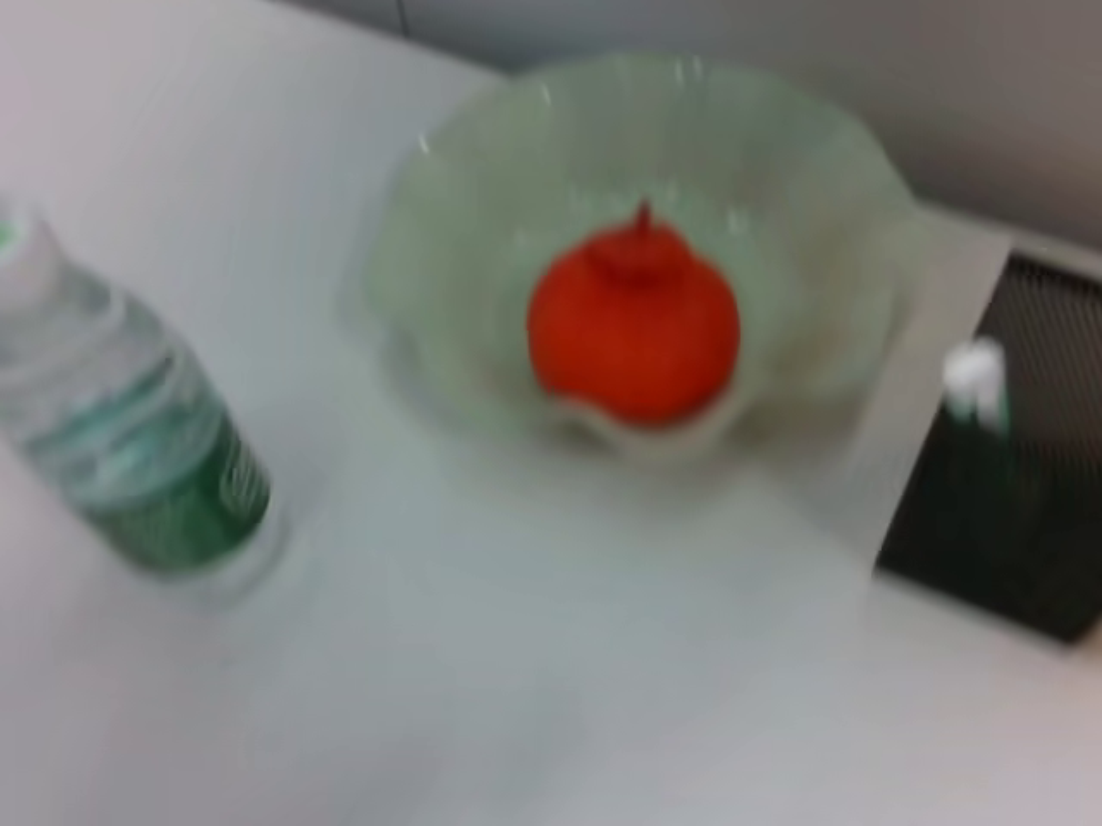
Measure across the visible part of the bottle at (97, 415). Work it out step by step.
Physical size ≈ 5.6 cm
Opposite edges: (39, 474), (178, 335)
Size in pixels = sqrt((178 - 39)^2 + (474 - 335)^2) = 197 px
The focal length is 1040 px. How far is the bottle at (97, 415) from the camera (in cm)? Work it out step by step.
Depth = focal length * physical size / size in pixels = 1040 * 5.6 / 197 = 29.6 cm
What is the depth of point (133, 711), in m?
0.370
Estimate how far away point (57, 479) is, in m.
0.309
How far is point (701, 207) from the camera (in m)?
0.479
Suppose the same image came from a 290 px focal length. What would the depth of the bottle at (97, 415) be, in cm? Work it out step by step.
Depth = focal length * physical size / size in pixels = 290 * 5.6 / 197 = 8.2 cm
